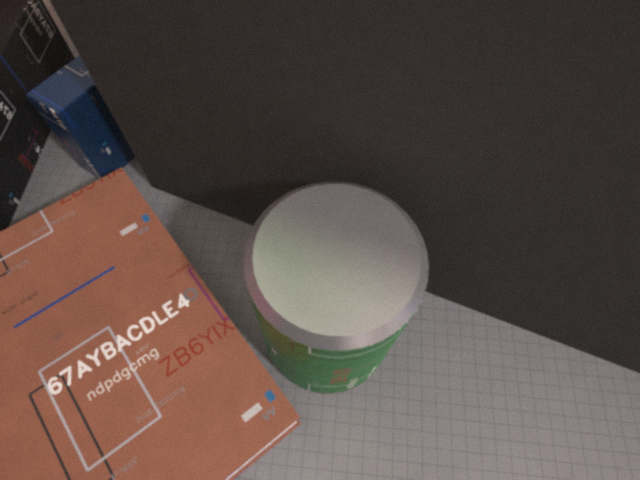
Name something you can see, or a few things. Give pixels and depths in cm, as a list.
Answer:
- can (333, 282): 16.8 cm

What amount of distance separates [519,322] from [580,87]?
0.573 ft

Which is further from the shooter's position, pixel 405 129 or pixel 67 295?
pixel 67 295

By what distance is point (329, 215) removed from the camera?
7.15 inches

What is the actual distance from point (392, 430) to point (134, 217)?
0.636ft

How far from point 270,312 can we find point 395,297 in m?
0.05

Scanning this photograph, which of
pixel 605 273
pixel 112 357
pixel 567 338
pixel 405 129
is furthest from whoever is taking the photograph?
pixel 567 338

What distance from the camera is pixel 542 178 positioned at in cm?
16.6

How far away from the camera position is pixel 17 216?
30.3cm

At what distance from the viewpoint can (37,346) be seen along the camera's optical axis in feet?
0.75

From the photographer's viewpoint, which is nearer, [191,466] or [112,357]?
[191,466]

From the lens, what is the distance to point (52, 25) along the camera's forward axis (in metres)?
0.33

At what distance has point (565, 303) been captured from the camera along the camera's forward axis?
0.23 metres

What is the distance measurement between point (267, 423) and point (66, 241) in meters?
0.16

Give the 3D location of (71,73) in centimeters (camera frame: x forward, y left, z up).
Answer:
(26.9, 15.1, 10.1)

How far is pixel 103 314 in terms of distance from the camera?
238mm

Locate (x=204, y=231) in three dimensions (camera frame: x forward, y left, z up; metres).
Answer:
(0.301, 0.079, 0.006)

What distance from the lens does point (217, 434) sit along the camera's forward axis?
0.695 feet
